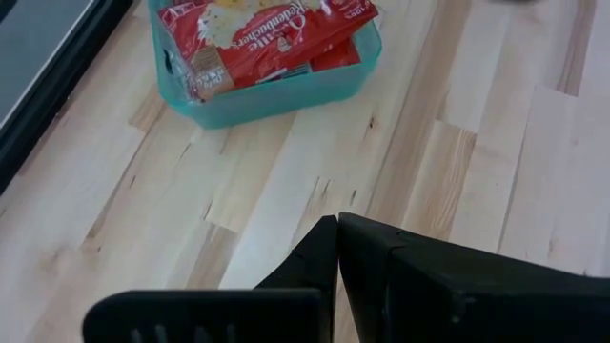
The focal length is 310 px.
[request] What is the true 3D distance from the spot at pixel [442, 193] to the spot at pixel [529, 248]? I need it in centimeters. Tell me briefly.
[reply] Roughly 8.8 centimeters in a straight line.
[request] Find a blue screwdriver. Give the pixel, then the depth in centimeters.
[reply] I can't tell, because I don't see any blue screwdriver.
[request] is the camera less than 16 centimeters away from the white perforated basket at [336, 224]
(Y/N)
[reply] I can't see the white perforated basket here.
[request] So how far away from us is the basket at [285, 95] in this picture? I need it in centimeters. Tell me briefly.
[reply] Depth: 28.4 centimeters.
